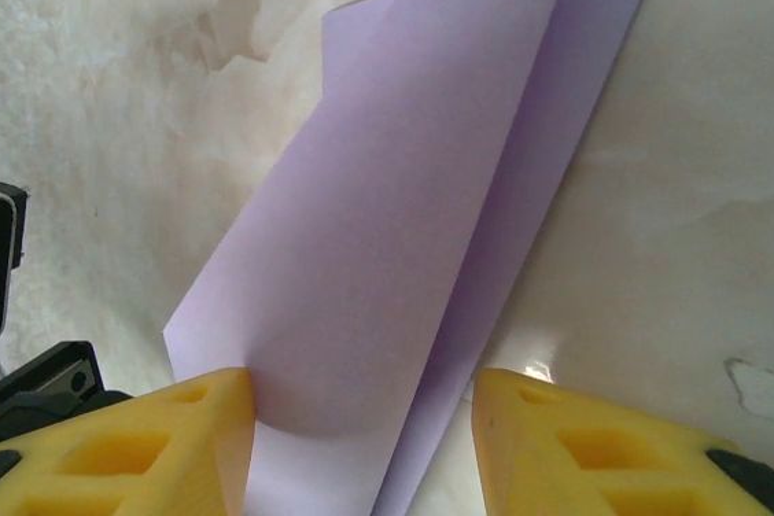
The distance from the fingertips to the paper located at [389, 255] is 0.027 m.
